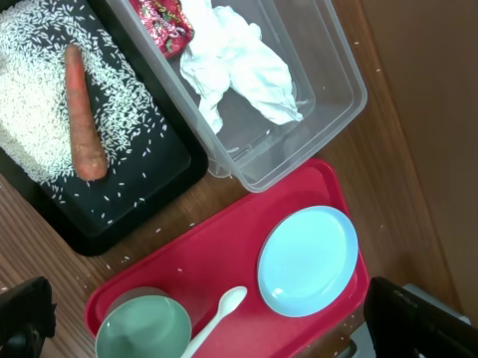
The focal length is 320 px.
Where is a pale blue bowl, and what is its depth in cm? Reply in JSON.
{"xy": [308, 258], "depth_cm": 51.9}
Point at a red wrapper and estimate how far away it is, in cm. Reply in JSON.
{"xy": [175, 34], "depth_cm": 35.4}
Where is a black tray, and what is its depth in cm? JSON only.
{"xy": [175, 167], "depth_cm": 41.5}
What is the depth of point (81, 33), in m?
0.349
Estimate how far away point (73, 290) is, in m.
0.404
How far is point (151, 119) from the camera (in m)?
0.393
